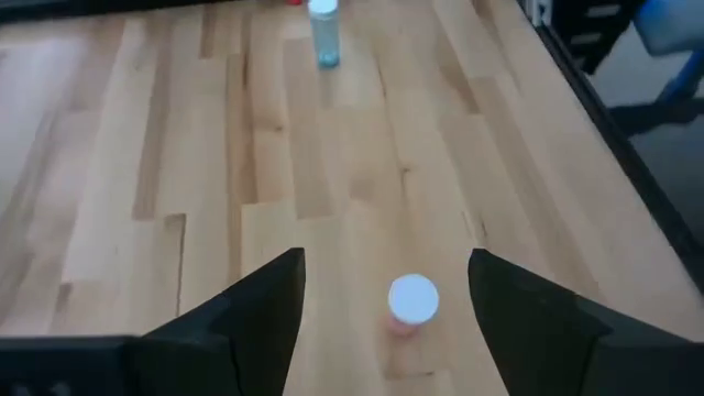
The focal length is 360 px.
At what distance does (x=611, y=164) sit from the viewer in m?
0.298

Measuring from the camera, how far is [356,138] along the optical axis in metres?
0.315

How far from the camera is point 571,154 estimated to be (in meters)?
0.303

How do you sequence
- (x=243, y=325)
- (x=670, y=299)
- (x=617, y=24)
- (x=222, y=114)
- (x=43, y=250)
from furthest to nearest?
(x=617, y=24), (x=222, y=114), (x=43, y=250), (x=670, y=299), (x=243, y=325)

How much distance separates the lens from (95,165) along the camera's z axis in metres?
0.304

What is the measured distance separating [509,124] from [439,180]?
92 millimetres

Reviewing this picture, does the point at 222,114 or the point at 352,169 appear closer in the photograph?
the point at 352,169

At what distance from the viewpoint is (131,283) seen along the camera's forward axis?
254 mm

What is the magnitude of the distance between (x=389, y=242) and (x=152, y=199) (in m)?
0.194

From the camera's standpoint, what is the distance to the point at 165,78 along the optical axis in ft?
1.156

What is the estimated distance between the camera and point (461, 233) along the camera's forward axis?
27.0 centimetres

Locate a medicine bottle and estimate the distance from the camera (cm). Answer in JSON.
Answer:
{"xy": [415, 303], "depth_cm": 18.7}

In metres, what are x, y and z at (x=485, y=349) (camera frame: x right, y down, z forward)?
(0.085, 0.097, 0.231)

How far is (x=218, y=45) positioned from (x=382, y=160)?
224mm

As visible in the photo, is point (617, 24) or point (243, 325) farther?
point (617, 24)

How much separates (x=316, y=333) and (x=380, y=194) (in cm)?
11.6

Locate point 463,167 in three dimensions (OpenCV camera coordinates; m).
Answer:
(0.091, -0.028, 0.298)

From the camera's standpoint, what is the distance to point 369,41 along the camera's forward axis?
1.232ft
